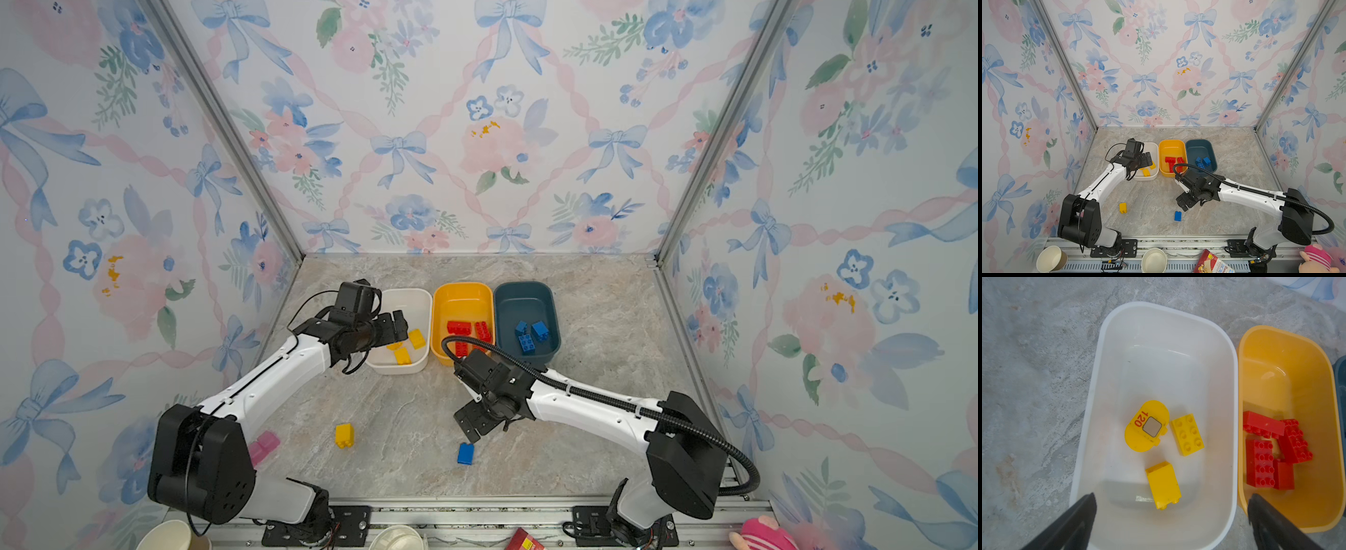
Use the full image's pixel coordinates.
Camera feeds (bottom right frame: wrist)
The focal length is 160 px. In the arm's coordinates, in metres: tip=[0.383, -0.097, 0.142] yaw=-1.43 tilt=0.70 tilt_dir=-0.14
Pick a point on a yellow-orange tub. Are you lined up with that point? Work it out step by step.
Yellow-orange tub: at (1293, 363)
Where the gripper would land, going straight down: (1151, 475)
Error right in the image ≈ 0.239 m
Error up in the image ≈ 0.160 m
Image right, in the arm's axes = (cos(yaw), sin(yaw)) = (cos(-1.43), sin(-1.43)) = (0.140, -0.990)
Image up, in the arm's axes = (-sin(yaw), cos(yaw)) = (0.990, 0.140)
Move = error right × image right + error up × image up = 0.239 × (0.140, -0.990) + 0.160 × (0.990, 0.140) = (0.192, -0.214) m
New position = tip + move = (0.383, -0.097) + (0.192, -0.214) = (0.575, -0.311) m
Distance to move = √(0.192² + (-0.214)²) = 0.288 m
Lined up (within 0.02 m)? 0.288 ≥ 0.02, so no
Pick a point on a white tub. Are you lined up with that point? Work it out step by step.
White tub: at (1157, 376)
Where the gripper would land, going straight down: (1151, 475)
Error right in the image ≈ 0.008 m
Error up in the image ≈ 0.127 m
Image right, in the arm's axes = (cos(yaw), sin(yaw)) = (cos(-1.43), sin(-1.43)) = (0.140, -0.990)
Image up, in the arm's axes = (-sin(yaw), cos(yaw)) = (0.990, 0.140)
Move = error right × image right + error up × image up = 0.008 × (0.140, -0.990) + 0.127 × (0.990, 0.140) = (0.127, 0.010) m
New position = tip + move = (0.383, -0.097) + (0.127, 0.010) = (0.510, -0.087) m
Distance to move = √(0.127² + 0.010²) = 0.127 m
Lined up (within 0.02 m)? 0.127 ≥ 0.02, so no
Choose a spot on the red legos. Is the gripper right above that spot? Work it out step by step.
Red legos: at (1261, 462)
Where the gripper would land, going straight down: (1151, 475)
Error right in the image ≈ 0.165 m
Error up in the image ≈ 0.008 m
Image right, in the arm's axes = (cos(yaw), sin(yaw)) = (cos(-1.43), sin(-1.43)) = (0.140, -0.990)
Image up, in the arm's axes = (-sin(yaw), cos(yaw)) = (0.990, 0.140)
Move = error right × image right + error up × image up = 0.165 × (0.140, -0.990) + 0.008 × (0.990, 0.140) = (0.031, -0.162) m
New position = tip + move = (0.383, -0.097) + (0.031, -0.162) = (0.414, -0.259) m
Distance to move = √(0.031² + (-0.162)²) = 0.165 m
Lined up (within 0.02 m)? 0.165 ≥ 0.02, so no
